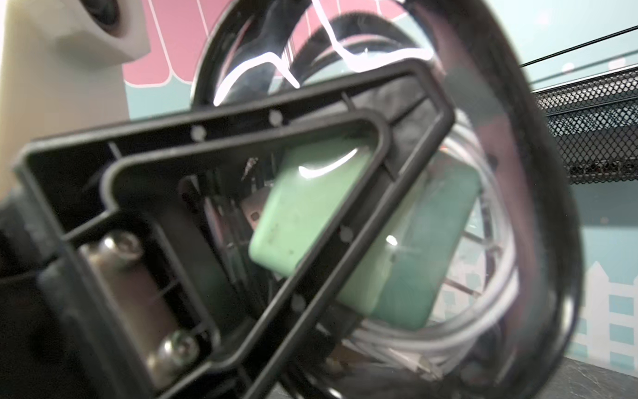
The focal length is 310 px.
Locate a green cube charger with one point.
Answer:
(425, 263)

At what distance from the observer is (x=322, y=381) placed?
7.2cm

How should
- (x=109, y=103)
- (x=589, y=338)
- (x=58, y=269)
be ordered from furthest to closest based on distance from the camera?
(x=589, y=338), (x=109, y=103), (x=58, y=269)

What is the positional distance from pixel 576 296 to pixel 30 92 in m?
0.135

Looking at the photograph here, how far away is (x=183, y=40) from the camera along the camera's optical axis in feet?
2.385

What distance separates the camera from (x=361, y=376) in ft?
0.244

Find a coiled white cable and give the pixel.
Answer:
[490, 316]

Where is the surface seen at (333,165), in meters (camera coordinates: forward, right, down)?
(0.067, 0.003, -0.007)

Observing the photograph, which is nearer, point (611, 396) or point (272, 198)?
point (272, 198)

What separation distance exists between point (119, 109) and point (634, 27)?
0.594 metres

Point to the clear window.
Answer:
[517,219]

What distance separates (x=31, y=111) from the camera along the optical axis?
0.087 metres

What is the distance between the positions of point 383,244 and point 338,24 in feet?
0.160

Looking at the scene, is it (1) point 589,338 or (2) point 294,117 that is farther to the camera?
(1) point 589,338

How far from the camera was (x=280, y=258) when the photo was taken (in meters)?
0.068

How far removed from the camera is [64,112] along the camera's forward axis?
0.310ft

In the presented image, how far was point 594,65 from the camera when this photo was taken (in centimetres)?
44.0

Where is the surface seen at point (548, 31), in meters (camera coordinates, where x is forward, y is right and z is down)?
(0.473, 0.352, -0.238)

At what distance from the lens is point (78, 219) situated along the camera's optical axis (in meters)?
0.063

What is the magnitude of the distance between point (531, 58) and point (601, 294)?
1.259ft
